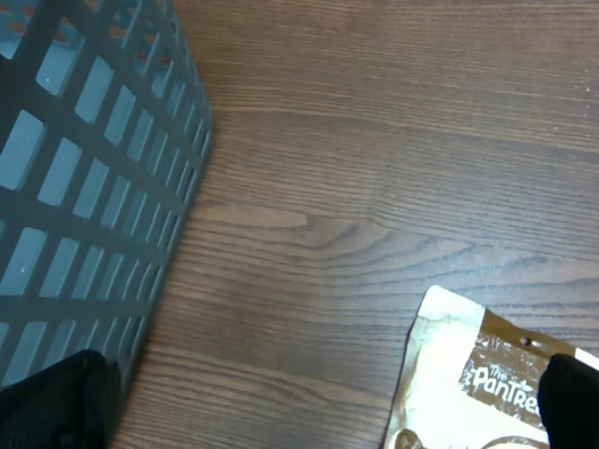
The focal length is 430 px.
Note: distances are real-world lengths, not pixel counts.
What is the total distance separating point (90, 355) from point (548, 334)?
319 mm

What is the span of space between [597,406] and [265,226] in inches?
11.49

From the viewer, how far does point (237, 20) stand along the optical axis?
1.314 feet

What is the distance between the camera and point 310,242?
34.5 centimetres

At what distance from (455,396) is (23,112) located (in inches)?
11.96

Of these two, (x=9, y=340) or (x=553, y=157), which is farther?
(x=553, y=157)

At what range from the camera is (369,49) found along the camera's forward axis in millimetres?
378

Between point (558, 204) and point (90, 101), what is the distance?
32.8 cm

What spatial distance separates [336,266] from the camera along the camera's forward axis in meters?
0.338

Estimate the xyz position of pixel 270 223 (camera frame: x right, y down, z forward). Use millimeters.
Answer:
(-23, 0, 353)

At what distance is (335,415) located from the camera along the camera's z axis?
314 mm

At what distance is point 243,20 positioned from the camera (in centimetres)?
40.0

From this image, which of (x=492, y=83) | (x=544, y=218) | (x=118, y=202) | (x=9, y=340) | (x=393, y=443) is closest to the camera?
(x=9, y=340)

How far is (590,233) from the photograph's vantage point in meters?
0.321

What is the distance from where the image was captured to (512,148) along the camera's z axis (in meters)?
0.343

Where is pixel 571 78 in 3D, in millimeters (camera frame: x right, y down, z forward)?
(229, -123, 350)

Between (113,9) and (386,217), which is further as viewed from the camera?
(386,217)

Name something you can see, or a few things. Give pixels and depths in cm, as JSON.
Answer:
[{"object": "wooden table", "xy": [423, 159], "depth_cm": 35.0}, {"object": "grey lattice basket", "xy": [39, 185], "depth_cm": 17.0}]
